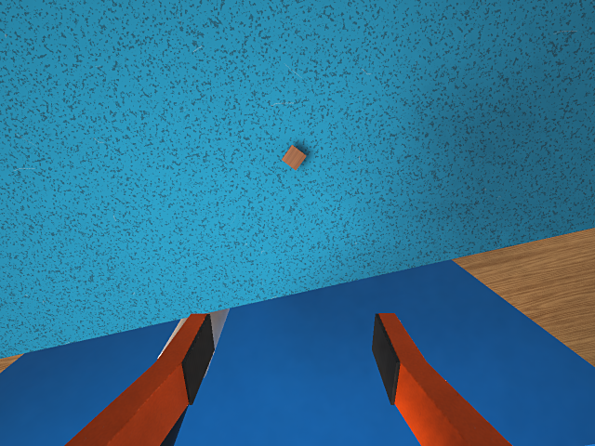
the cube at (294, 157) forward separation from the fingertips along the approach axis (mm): 268
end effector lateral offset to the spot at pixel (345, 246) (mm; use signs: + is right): 78
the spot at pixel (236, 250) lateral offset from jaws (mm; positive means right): -98
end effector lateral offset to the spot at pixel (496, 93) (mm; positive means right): 275
